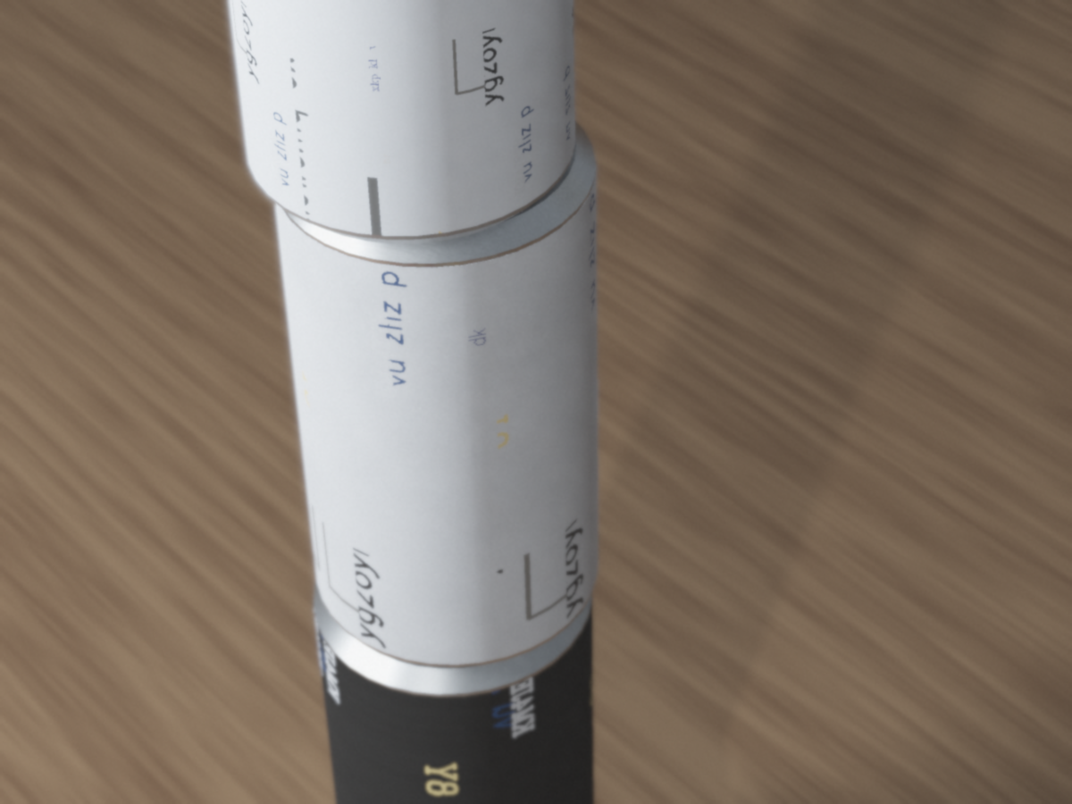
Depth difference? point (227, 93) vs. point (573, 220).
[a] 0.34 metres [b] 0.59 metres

[b]

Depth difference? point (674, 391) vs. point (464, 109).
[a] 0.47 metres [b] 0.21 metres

[a]

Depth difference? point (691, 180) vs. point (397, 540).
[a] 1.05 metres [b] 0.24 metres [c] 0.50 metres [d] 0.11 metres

[c]

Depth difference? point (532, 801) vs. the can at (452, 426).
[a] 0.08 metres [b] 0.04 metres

[a]

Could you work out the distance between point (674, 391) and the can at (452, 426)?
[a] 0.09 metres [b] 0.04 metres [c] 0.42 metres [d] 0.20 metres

[c]

